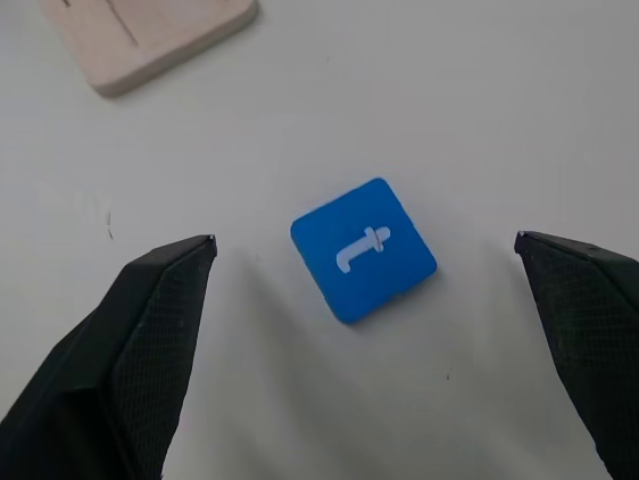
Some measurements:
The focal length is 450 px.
To slide the wooden tray at (127, 25) to the horizontal centre of the photo, which way should it move, right or left?
Options: right | left
Answer: right
To get the wooden tray at (127, 25) out of the picture by the shortest sideways route, do I slide it right or left?
Options: right | left
Answer: left
